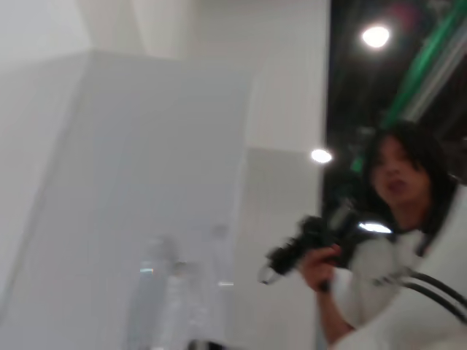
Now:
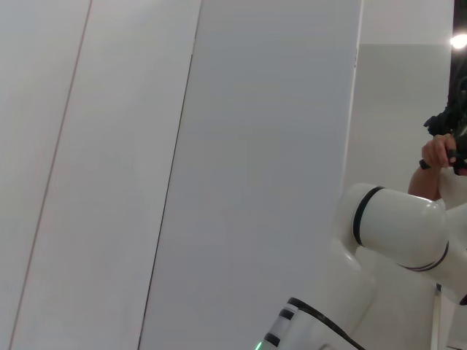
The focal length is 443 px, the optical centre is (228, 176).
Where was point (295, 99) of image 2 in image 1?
[181, 184]
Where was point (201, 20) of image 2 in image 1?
[78, 93]
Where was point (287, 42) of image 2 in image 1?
[174, 125]
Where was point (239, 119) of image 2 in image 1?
[115, 202]
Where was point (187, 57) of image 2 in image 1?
[57, 129]
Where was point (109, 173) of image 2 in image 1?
out of view
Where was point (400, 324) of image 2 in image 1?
out of view
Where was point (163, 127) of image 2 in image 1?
[15, 207]
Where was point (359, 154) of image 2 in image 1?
[239, 252]
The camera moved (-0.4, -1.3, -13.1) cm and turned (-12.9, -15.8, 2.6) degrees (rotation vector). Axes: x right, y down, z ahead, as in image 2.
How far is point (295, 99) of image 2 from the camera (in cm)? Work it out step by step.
In image 1: (181, 184)
Lens distortion: small
Corrected for the turn = (181, 184) rotated by (12.9, 15.8, -2.6) degrees = (303, 81)
Disparity in y = 81 − 99 = -18 px
Pixels from centre = 81 − 176 = -95 px
Depth = (focal length × move down − pixels from centre × move ahead) / disparity = (443 × (-1.3) − (-95) × (-13.1)) / (-18) = (-575.9 − 1244.5) / (-18) = -1820.4 / (-18) = 101.1 cm
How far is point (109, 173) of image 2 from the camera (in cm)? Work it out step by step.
In image 1: out of view, so can't triangulate
Depth by eye ≈ 79.0 cm
